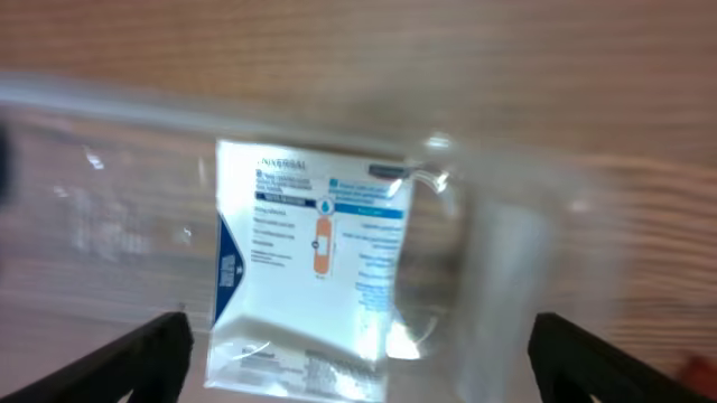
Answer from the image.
To bring the tool in line with the container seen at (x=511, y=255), nudge it right.
In the gripper's forward direction, the gap from the tips to the container measures 9.0 centimetres.
